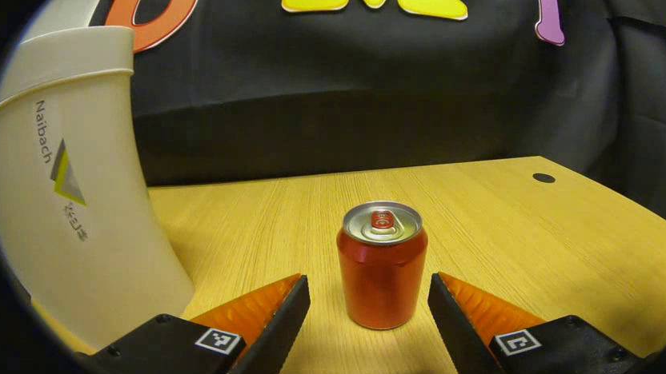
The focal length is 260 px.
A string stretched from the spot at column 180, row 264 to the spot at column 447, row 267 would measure 28 centimeters.
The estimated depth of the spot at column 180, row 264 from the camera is 23 centimeters.
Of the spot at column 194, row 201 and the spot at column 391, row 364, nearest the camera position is the spot at column 391, row 364.
